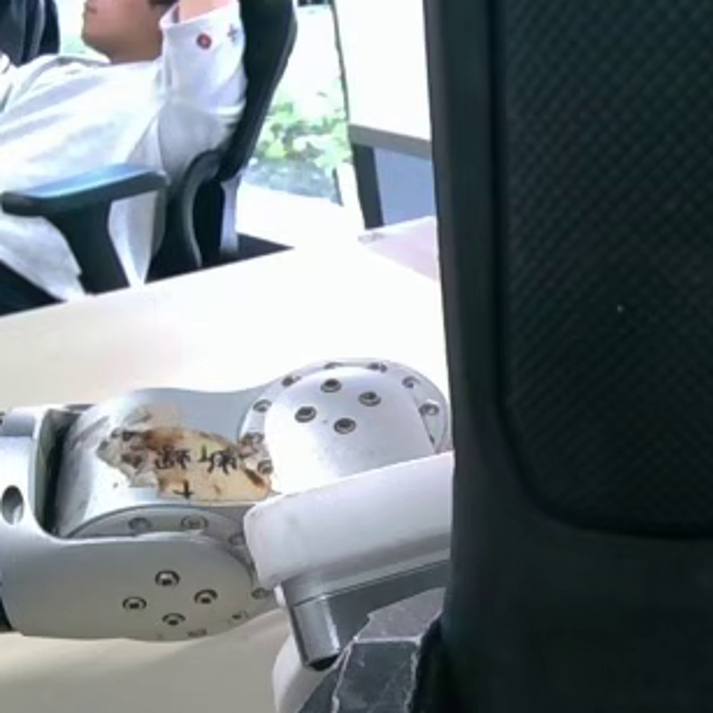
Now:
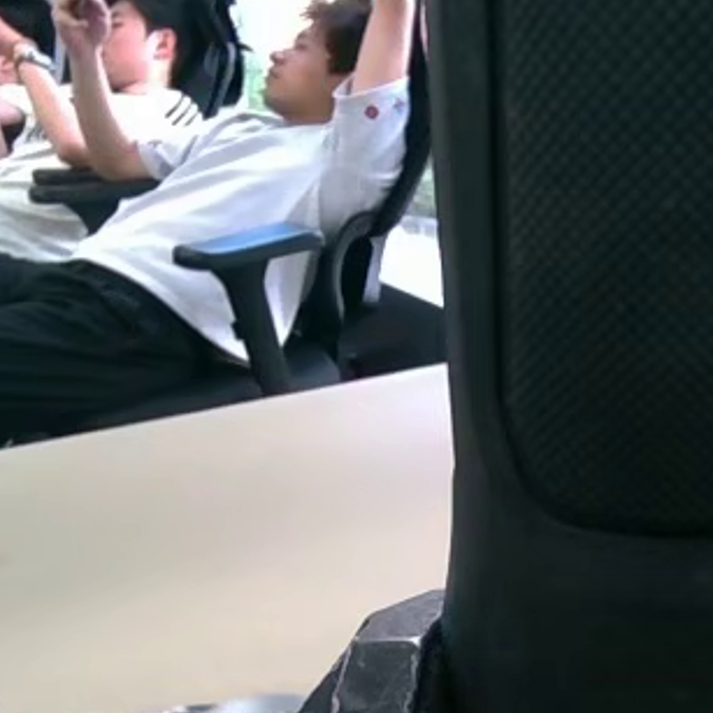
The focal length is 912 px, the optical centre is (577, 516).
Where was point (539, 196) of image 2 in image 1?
on the gripper
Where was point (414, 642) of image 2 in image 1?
on the gripper
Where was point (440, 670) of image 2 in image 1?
on the gripper
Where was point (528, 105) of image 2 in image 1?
on the gripper
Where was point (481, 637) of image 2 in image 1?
on the gripper
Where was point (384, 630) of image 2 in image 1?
on the gripper
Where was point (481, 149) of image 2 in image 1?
on the gripper
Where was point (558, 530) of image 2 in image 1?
on the gripper
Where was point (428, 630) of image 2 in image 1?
on the gripper
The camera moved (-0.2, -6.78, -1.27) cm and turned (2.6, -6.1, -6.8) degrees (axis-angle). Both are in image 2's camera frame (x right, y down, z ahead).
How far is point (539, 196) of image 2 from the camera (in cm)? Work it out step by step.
In image 1: it moves with the camera, so can't triangulate
Depth ≈ 5.6 cm
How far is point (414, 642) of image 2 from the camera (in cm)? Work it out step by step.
In image 1: it moves with the camera, so can't triangulate
Depth ≈ 7.7 cm
